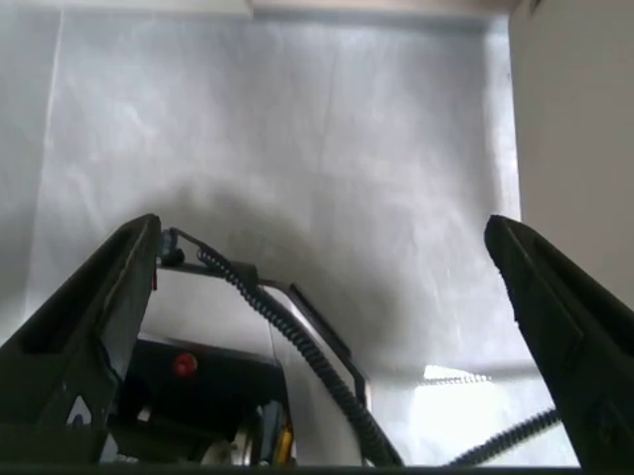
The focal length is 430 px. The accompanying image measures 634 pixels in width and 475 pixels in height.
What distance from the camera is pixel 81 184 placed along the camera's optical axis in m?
0.85

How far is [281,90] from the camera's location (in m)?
0.80

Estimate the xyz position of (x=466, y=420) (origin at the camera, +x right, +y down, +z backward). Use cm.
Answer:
(26.0, 32.0, -76.6)

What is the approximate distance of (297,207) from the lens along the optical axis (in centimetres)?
79.3

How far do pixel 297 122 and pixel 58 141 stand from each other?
1.648 ft

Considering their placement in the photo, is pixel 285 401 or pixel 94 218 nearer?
pixel 285 401

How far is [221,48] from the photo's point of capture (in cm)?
81.6

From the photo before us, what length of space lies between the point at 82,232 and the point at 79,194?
0.08m

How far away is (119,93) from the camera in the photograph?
2.758 ft

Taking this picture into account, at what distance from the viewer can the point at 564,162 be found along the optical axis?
1.758ft

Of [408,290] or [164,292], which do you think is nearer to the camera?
[164,292]

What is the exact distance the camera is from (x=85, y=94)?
33.49 inches

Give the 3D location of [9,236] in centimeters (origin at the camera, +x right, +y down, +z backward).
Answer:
(-60.2, -0.1, -80.9)

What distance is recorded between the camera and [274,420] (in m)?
0.53

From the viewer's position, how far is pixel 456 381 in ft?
2.51

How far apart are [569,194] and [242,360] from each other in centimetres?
44.7

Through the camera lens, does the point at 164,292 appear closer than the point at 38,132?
Yes

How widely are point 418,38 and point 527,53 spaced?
217mm

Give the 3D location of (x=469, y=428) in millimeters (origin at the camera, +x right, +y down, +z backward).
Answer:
(265, 333, -765)

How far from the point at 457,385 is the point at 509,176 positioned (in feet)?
1.23

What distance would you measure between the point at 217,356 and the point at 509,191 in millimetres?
548
